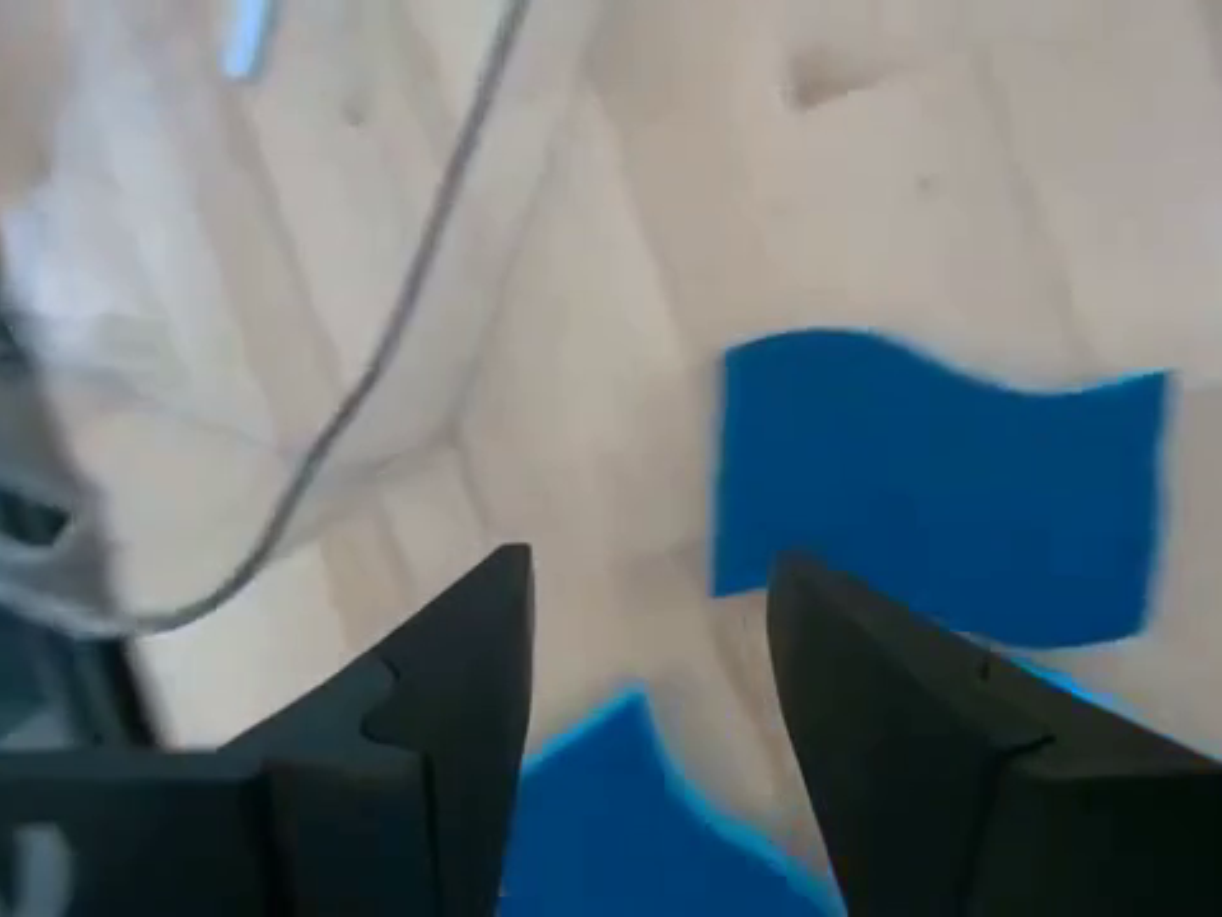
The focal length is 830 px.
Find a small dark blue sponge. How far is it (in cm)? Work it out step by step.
Pixel: (966, 487)
Opposite edges: (721, 460), (1158, 518)
Apparent size = sqrt((1158 - 721)^2 + (518 - 460)^2) = 441 px
Actual size: about 10.8 cm
Distance = focal length * actual size / apparent size = 830 * 10.8 / 441 = 20.3 cm
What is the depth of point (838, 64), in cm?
21.3
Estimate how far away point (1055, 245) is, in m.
0.205
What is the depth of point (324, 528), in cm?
24.1
